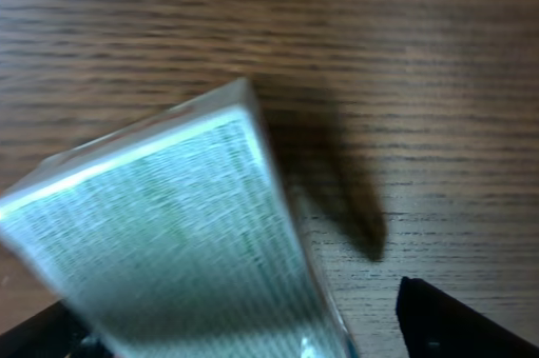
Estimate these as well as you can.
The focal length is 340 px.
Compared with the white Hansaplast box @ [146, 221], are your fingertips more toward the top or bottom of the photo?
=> Bottom
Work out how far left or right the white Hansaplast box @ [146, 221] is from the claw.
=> Left: 2.1 cm
